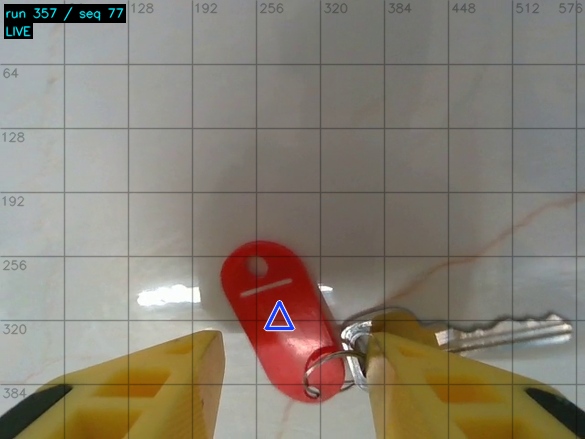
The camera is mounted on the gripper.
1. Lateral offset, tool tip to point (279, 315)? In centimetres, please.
0.4 left
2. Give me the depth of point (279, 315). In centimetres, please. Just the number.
9.2
